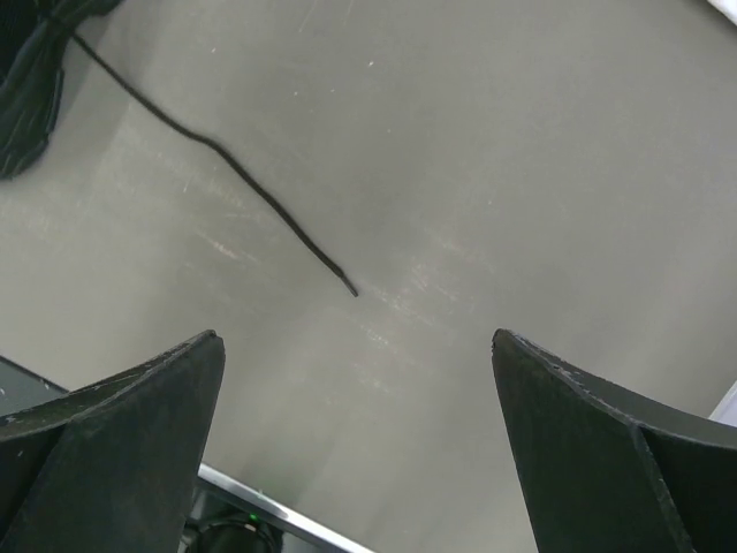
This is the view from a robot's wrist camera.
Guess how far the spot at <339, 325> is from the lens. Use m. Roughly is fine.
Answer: 0.32 m.
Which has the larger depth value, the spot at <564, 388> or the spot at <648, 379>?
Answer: I'd go with the spot at <648, 379>.
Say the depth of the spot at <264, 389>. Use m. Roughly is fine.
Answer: 0.32 m.
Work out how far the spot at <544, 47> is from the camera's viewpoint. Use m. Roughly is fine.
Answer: 0.29 m or so.
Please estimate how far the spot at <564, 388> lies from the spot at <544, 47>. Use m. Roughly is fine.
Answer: Approximately 0.27 m.
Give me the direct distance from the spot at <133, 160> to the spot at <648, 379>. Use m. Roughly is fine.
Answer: 0.40 m or so.
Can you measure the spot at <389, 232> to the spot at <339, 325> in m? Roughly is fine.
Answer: They're about 0.07 m apart.
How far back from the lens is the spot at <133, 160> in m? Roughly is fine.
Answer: Depth: 0.29 m.
